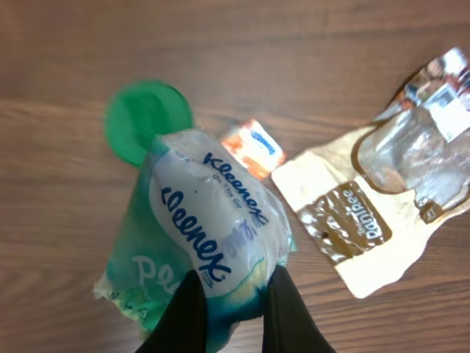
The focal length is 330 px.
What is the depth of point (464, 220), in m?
0.355
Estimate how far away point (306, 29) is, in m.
0.343
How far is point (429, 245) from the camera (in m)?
0.351
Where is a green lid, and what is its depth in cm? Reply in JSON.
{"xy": [150, 112], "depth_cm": 24.3}
